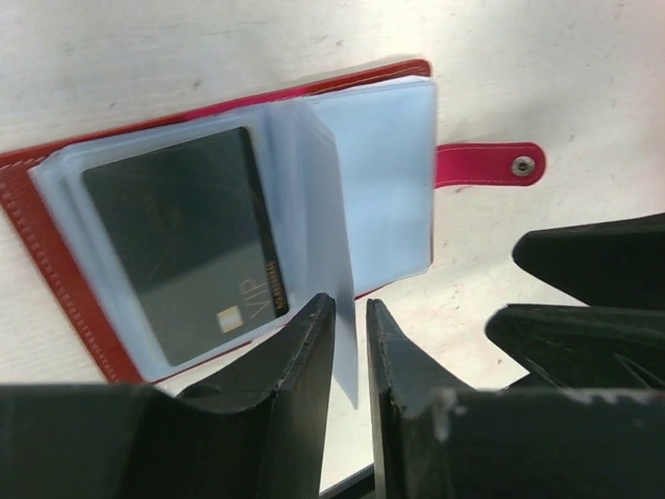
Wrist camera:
lens-to-loose sleeve leaf at pixel (337,260) distance = 15.9 cm.
farther from camera (the surface at (621,360) vs the surface at (661,219)) = The surface at (661,219).
which farther the surface at (48,129) vs the surface at (308,423) = The surface at (48,129).
